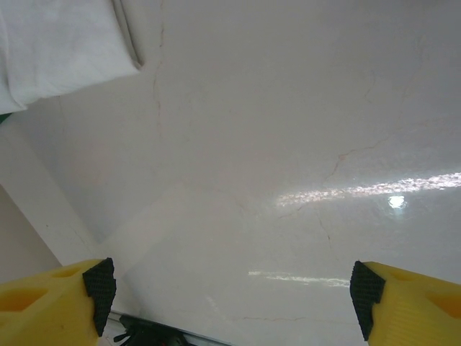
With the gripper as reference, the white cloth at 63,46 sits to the left.
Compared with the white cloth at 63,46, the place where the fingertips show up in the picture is lower.
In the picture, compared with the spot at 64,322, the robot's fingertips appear higher.
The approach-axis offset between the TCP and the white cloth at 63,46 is 24.3 centimetres.
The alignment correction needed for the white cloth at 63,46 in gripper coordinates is 17.4 centimetres left and 5.9 centimetres up.
